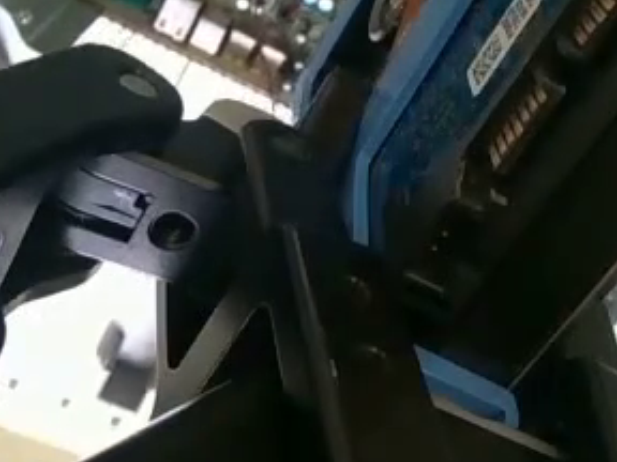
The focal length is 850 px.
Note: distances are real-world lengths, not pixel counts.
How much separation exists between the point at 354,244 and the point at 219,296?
0.023 metres

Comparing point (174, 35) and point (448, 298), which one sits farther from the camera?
point (174, 35)

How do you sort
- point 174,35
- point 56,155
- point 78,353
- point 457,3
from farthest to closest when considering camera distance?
point 78,353, point 174,35, point 457,3, point 56,155

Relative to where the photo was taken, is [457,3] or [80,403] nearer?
[457,3]

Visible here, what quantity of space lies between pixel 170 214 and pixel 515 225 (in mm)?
44

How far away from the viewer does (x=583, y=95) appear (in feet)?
0.316

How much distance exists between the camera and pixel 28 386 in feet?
2.200

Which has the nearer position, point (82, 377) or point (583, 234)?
point (583, 234)

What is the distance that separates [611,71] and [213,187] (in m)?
0.052

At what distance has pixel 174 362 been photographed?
0.110 metres

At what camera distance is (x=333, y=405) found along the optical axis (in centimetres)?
7.7

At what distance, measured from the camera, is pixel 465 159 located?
0.349 ft

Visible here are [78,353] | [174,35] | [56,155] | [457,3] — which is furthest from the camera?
[78,353]

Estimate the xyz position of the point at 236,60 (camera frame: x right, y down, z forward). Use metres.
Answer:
(-0.039, -0.093, 0.464)

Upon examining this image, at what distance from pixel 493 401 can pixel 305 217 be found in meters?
0.034

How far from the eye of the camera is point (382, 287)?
97 mm

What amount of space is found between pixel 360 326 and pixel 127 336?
554mm

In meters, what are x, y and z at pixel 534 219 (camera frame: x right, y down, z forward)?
(0.028, -0.001, 0.103)

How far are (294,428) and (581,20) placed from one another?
5.6cm

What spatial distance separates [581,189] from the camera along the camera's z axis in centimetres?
10.0

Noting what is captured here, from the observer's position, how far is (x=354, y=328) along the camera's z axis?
88 millimetres

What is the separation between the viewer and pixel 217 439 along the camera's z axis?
7.9cm

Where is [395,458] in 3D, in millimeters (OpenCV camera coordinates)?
(8, 20, 75)
